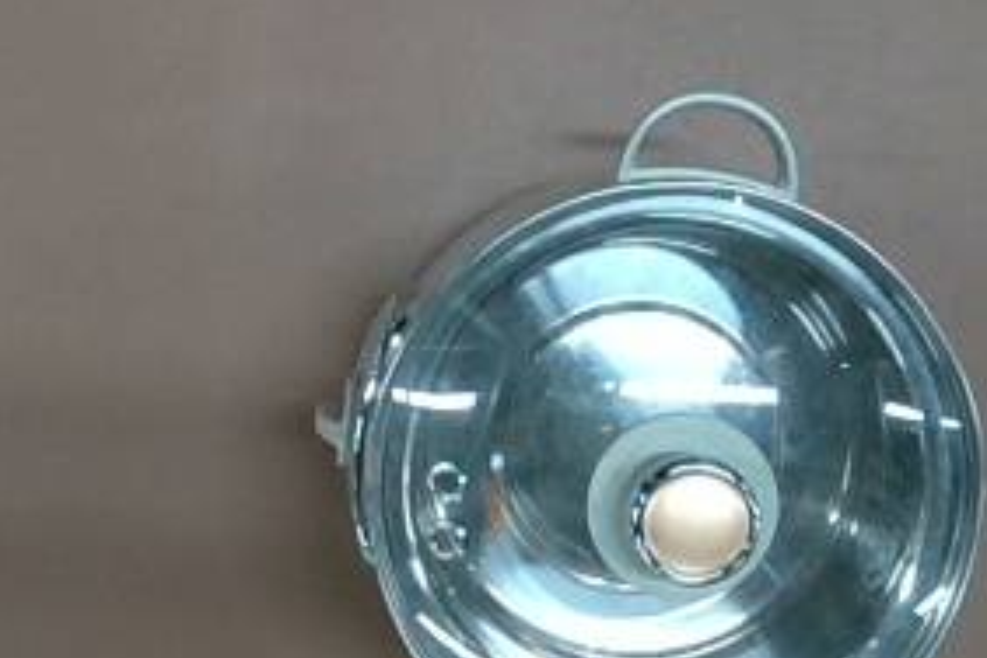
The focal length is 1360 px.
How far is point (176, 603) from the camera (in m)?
0.663
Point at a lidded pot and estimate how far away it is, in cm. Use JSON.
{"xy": [673, 477], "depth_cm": 48.5}
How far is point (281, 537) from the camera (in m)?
0.662
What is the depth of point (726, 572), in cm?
48.4
